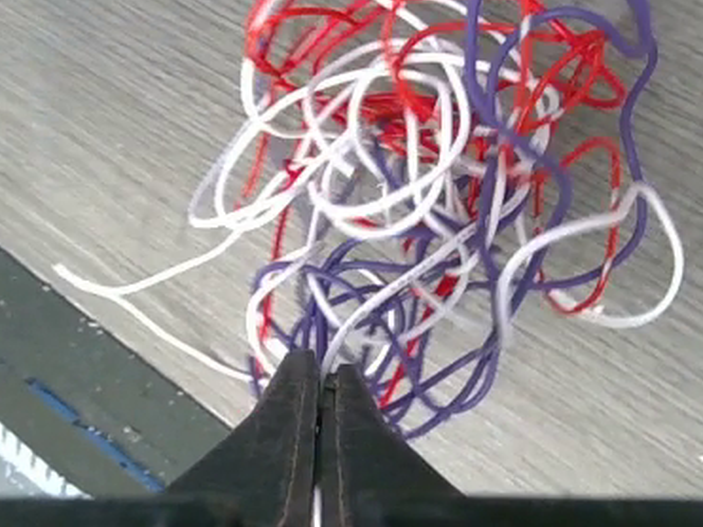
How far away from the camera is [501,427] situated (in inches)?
8.92

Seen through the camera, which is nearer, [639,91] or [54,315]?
[639,91]

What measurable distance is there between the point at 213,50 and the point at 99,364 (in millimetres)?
155

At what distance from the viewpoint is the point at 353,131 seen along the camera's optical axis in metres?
0.16

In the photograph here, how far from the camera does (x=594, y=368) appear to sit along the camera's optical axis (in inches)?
8.06

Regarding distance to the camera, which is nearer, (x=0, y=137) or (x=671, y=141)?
(x=671, y=141)

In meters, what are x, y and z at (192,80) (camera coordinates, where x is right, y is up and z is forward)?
(-0.051, 0.058, 0.237)

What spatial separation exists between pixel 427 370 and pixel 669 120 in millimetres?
101

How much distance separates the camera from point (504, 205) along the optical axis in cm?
16.2

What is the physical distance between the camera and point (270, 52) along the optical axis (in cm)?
21.8

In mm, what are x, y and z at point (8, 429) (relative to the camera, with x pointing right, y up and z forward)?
(-175, -85, 371)

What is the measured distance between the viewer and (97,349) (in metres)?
0.31

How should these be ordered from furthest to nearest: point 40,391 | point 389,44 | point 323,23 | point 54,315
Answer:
point 40,391 > point 54,315 > point 323,23 > point 389,44

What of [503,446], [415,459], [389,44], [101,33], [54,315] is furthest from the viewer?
[54,315]

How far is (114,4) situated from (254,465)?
19.8cm

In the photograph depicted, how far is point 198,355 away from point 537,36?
0.568ft

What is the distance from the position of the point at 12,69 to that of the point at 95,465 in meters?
0.18

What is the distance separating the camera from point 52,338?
32.6cm

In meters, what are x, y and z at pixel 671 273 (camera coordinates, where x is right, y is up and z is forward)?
(0.079, -0.003, 0.185)

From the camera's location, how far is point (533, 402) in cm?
21.8

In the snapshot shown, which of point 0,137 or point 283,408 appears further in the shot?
point 0,137

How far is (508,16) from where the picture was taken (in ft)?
0.59

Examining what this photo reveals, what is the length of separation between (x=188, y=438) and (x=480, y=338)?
0.14 meters
